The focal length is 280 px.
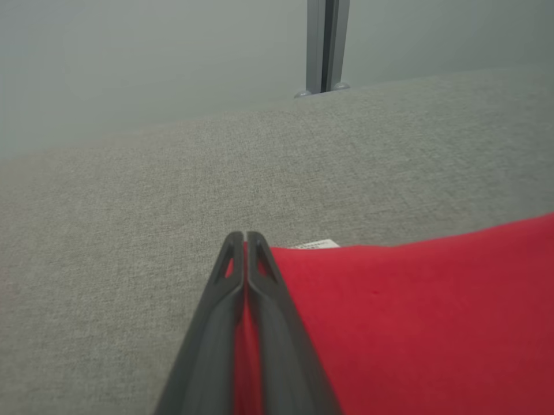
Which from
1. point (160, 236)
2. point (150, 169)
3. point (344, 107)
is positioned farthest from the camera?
point (344, 107)

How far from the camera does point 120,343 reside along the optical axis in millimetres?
113

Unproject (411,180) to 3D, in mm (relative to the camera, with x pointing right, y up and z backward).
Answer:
(77, 16, -172)

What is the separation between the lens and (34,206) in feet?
0.624

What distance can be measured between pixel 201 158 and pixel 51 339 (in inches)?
5.69

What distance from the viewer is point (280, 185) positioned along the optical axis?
0.178 meters

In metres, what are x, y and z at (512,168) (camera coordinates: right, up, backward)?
(0.135, 0.023, -0.173)

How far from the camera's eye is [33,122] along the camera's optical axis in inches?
20.00

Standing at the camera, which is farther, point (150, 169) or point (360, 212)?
point (150, 169)

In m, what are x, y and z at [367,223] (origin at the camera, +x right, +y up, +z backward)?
(0.046, -0.009, -0.150)

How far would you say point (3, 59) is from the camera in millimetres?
425

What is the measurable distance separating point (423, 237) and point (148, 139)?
234mm

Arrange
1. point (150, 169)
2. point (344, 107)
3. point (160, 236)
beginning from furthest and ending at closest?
1. point (344, 107)
2. point (150, 169)
3. point (160, 236)

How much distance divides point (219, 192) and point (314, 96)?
16.0 cm

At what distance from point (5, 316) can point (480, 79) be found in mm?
400

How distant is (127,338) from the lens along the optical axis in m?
0.114

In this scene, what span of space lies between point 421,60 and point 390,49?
7.1 cm

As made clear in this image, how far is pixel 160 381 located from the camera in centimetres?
10.2

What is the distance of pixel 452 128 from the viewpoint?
0.210m

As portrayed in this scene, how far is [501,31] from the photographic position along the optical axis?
1.807ft

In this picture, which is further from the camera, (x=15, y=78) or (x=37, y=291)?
(x=15, y=78)

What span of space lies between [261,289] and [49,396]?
0.105m

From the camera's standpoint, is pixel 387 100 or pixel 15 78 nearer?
pixel 387 100
